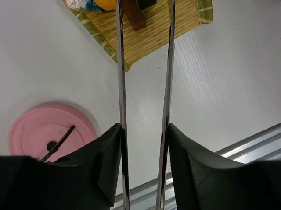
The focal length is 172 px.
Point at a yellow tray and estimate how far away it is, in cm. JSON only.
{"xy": [149, 39], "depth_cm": 21.4}
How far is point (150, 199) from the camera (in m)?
0.304
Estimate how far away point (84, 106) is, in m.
0.253
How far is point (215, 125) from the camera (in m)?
0.278
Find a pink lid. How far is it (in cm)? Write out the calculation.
Location: (48, 133)
Opposite edges: (10, 152), (83, 114)
Span in pixels = sqrt((83 - 10)^2 + (152 - 114)^2) = 82 px
True span: about 11.6 cm
Depth = focal length * true span / span in pixels = 172 * 11.6 / 82 = 24.3 cm
